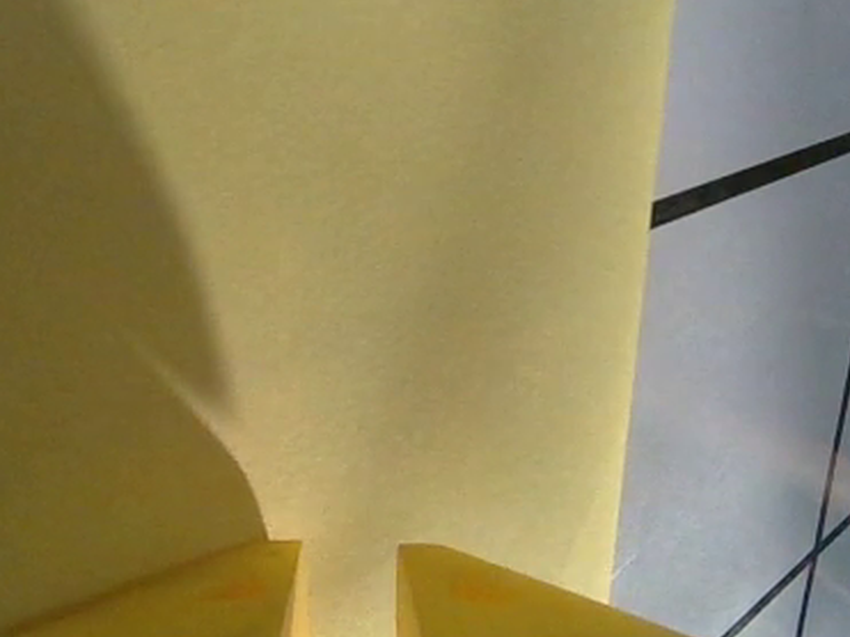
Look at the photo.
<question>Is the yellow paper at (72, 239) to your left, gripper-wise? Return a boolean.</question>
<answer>true</answer>
